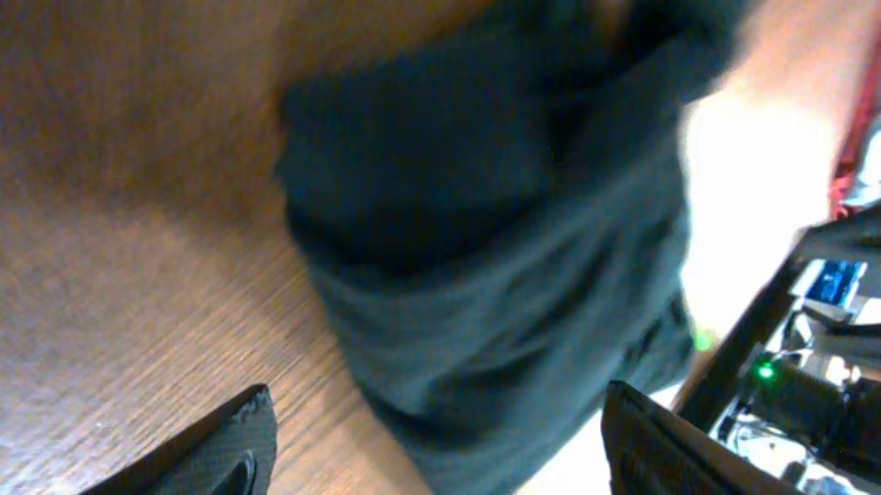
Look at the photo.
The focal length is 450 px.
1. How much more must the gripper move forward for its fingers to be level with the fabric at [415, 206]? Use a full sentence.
The approach depth from the fingertips to the fabric at [415, 206] is about 1.9in.
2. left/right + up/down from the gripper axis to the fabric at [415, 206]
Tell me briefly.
You'd move 0.3in to the left and 1.1in up.
